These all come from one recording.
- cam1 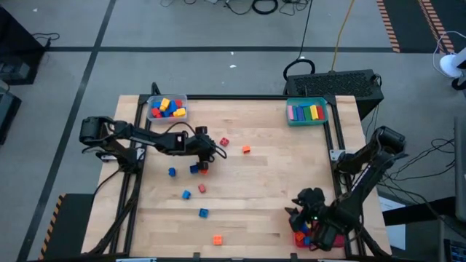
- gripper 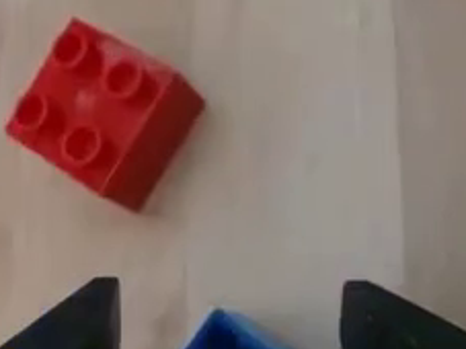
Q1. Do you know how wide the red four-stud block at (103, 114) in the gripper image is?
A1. 0.036 m

